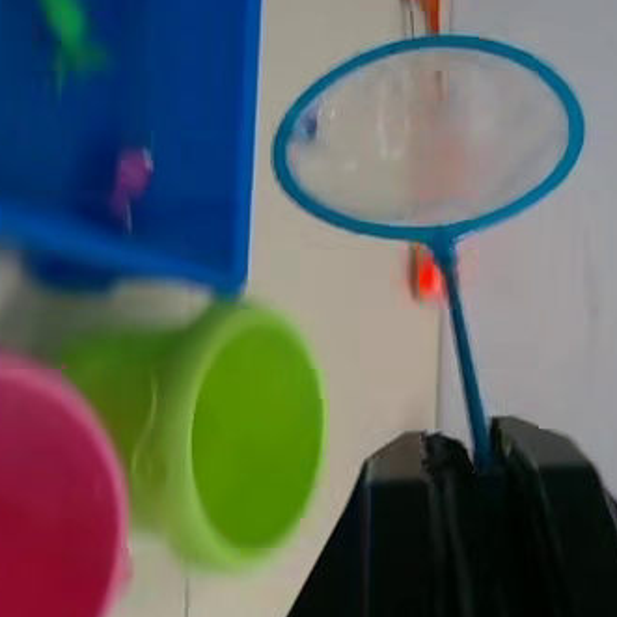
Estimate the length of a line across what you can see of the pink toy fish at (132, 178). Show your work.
Actual span ≈ 3.6 cm
Endpoints: (123, 225), (138, 148)
Apparent span = √((138 - 123)² + (225 - 148)²) = 78 px
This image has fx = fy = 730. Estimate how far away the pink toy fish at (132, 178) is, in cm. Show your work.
Distance = focal length × actual span / apparent span = 730 × 3.6 / 78 = 33.7 cm
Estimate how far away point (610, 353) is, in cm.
72.9
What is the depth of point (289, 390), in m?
0.332
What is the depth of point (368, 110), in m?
0.186
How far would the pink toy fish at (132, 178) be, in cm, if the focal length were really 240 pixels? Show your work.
Distance = focal length × actual span / apparent span = 240 × 3.6 / 78 = 11.1 cm
